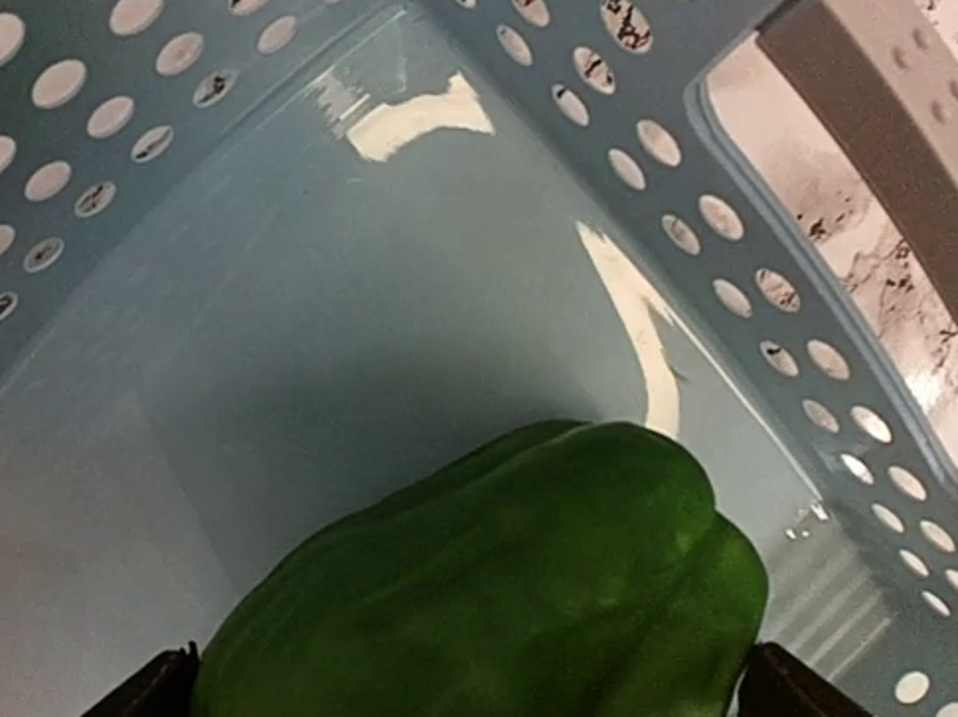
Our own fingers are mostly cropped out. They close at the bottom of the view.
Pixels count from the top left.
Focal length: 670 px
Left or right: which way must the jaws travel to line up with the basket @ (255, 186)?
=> Left.
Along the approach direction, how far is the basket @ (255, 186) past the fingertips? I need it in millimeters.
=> 68 millimeters.
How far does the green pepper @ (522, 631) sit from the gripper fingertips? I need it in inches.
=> 0.9 inches.
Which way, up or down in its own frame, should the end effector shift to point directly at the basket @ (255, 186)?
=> Up.
